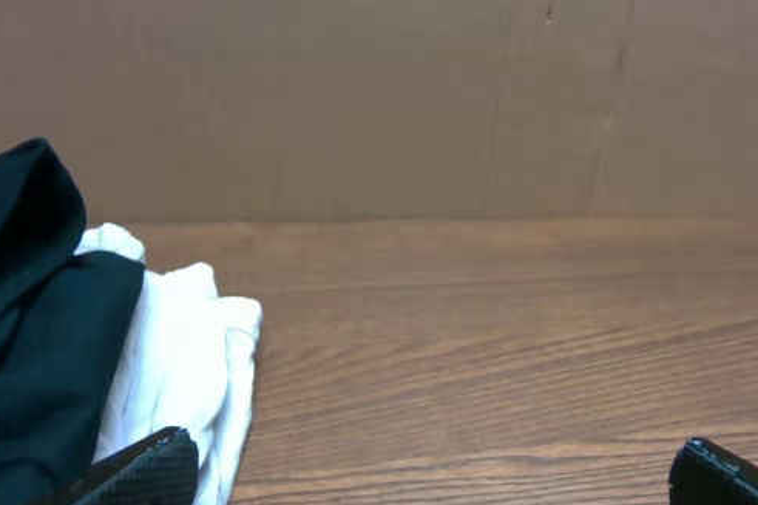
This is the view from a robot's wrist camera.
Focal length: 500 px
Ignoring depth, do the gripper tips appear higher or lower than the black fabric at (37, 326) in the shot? The gripper tips are lower in the shot.
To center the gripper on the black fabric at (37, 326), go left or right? Confirmed: left.
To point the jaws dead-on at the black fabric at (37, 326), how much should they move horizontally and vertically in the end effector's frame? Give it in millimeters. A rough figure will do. It's 172 mm to the left and 40 mm down.
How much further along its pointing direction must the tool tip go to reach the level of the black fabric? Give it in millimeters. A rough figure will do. I'd say 112 mm.
